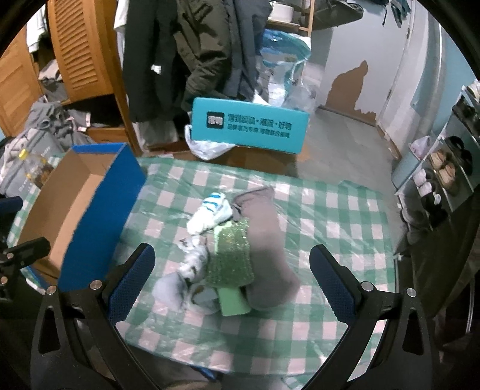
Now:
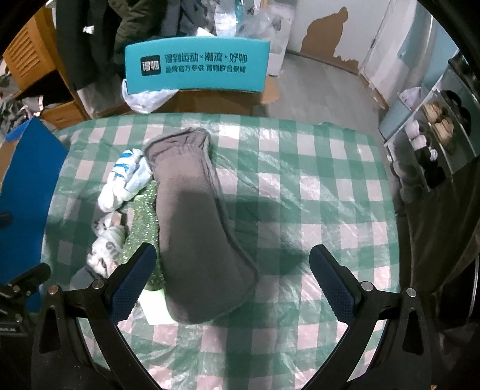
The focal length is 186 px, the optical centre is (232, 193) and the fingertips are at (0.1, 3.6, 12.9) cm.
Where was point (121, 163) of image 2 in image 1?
[212, 202]
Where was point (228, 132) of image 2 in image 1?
[282, 188]
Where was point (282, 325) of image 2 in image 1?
[312, 320]
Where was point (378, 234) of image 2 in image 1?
[378, 262]
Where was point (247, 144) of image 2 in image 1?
[294, 198]
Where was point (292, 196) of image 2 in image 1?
[321, 235]
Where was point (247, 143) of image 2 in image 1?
[294, 197]
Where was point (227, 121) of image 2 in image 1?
[281, 180]
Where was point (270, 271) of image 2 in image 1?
[305, 283]
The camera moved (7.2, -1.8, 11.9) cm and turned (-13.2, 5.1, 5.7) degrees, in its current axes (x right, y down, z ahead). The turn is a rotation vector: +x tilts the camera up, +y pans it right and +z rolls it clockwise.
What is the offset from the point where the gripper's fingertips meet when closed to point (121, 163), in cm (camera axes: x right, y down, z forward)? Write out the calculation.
In image 1: (212, 202)
Lens distortion: too large to triangulate
Depth by eye ≈ 20.4 cm
Right of the camera ≈ -14.2 cm
Down from the camera ≈ -3.8 cm
Offset = (right, down, depth) - fingertips = (-14.2, -3.8, 20.4) - (0.1, 3.6, 12.9) = (-14.3, -7.4, 7.5) cm
Between the fingers? no
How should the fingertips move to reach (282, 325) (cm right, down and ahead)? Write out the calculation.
In image 1: (312, 320)
Lens distortion: too large to triangulate
Depth by eye ≈ 18.0 cm
Right of the camera ≈ 6.1 cm
Down from the camera ≈ 16.1 cm
Offset = (right, down, depth) - fingertips = (6.1, 16.1, 18.0) - (0.1, 3.6, 12.9) = (6.0, 12.5, 5.1) cm
Between the fingers? no
